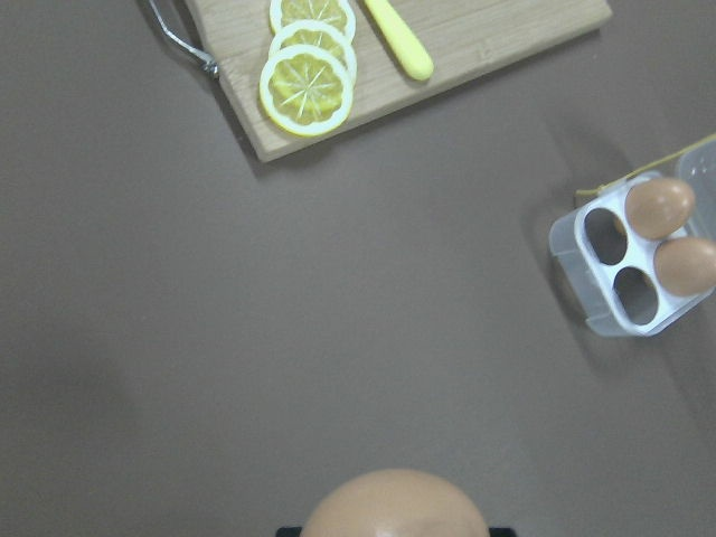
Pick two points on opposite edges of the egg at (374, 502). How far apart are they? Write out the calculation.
Real size: about 4.6 cm
Endpoints: (320, 502), (472, 502)
Apparent size = 472 - 320 = 152 px
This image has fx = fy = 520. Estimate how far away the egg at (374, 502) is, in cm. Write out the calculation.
Distance from the camera = focal length * real size / apparent size = 520 * 4.6 / 152 = 15.7 cm
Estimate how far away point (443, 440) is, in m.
0.335
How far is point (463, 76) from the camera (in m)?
0.377
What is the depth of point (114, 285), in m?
0.291
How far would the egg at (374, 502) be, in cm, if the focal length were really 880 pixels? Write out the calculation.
Distance from the camera = focal length * real size / apparent size = 880 * 4.6 / 152 = 26.6 cm
